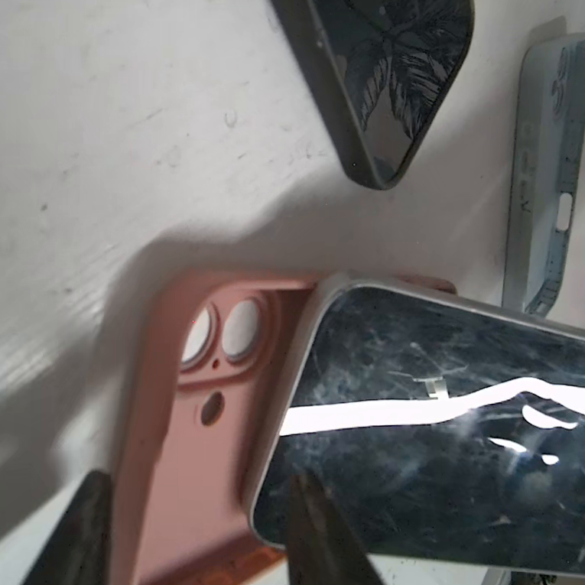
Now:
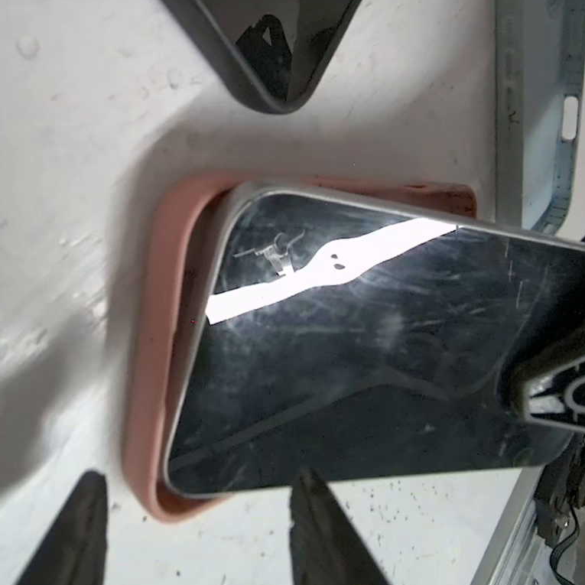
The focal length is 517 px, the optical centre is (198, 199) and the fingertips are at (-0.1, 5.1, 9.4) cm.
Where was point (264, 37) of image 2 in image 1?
[376, 125]
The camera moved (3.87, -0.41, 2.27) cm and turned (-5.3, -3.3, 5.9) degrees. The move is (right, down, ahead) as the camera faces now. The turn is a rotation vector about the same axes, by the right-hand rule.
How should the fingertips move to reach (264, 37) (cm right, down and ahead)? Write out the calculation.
In image 1: (376, 125)
Lens distortion: small
Corrected for the turn = (376, 125) rotated by (5.3, 3.3, -5.9) degrees = (402, 53)
Shift in x = 402 - 264 = 138 px
Pixels from centre = 402 - 198 = 204 px
Depth = (focal length * move right - pixels from centre * move ahead) / shift = (517 * 3.87 - 204 * 2.27) / 138 = (2000.79 - 463.08) / 138 = 1537.71 / 138 = 11.1 cm
Right of the camera ~ 1.4 cm
Down from the camera ~ -3.3 cm
From the fingertips = (right, down, depth) - fingertips = (1.4, -3.3, 11.1) - (-0.1, 5.1, 9.4) = (1.5, -8.4, 1.7) cm
Is that point where the fingertips would close? no
